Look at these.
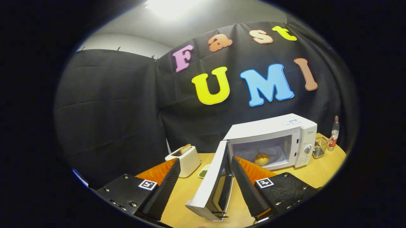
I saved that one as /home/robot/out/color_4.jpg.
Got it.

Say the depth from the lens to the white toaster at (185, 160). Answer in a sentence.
I'd say 20.2 in.
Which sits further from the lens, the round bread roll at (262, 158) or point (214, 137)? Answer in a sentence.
I'd go with point (214, 137).
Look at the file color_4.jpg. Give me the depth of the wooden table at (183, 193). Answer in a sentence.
It's roughly 14.1 in from the lens.
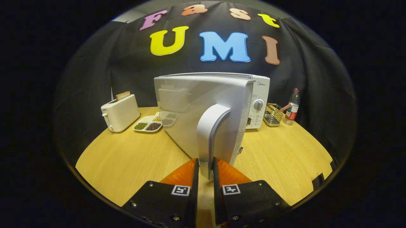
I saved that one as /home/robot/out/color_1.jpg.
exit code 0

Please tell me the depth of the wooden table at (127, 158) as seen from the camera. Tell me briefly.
Close to 10.2 in.
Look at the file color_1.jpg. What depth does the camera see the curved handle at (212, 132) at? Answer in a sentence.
It's about 4.1 in away.
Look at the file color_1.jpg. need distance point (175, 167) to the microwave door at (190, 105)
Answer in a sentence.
The distance is about 8.4 in.
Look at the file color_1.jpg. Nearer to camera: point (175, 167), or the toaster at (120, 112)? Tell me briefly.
Point (175, 167), it seems.
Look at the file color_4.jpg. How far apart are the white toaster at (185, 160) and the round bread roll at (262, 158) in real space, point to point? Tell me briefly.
15.2 in
